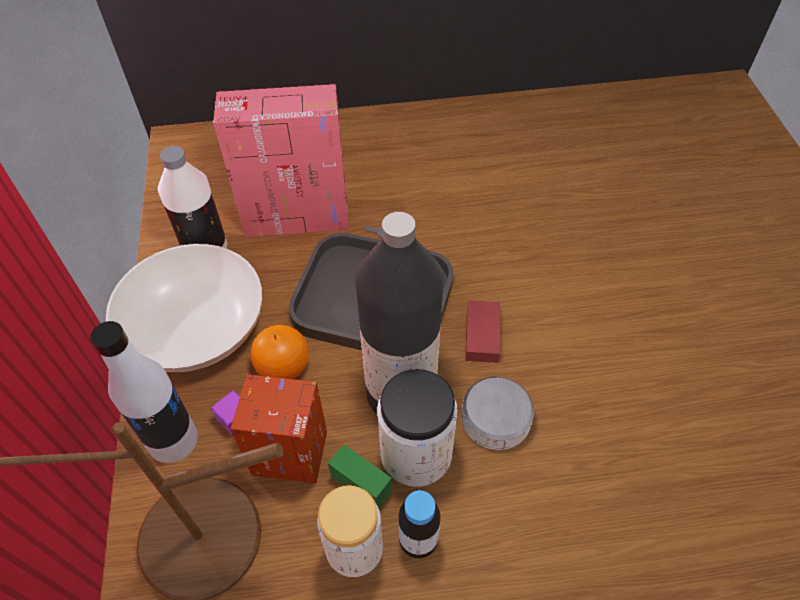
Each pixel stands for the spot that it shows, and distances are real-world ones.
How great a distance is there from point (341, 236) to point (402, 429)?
0.386 metres

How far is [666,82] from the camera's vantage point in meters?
1.249

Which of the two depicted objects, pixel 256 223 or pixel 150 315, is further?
pixel 256 223

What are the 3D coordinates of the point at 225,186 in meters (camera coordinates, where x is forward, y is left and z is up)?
(1.102, 0.276, 0.179)

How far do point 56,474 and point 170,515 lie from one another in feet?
2.163

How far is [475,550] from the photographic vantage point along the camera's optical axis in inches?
30.06

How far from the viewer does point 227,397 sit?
0.840 metres

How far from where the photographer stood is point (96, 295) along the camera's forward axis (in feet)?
6.855

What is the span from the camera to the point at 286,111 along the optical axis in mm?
877

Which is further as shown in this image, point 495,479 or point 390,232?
point 495,479

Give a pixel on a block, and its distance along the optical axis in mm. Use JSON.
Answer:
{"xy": [483, 331], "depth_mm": 907}

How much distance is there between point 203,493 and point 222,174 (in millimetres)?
537

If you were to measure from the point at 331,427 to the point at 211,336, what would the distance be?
213 millimetres

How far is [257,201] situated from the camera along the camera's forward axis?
98.1 cm

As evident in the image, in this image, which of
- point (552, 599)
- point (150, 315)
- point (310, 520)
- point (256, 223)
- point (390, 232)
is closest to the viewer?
point (390, 232)

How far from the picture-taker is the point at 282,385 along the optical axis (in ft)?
2.450

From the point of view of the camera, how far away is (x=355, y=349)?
919 millimetres

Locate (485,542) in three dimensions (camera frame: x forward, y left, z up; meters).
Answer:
(0.768, -0.094, -0.267)
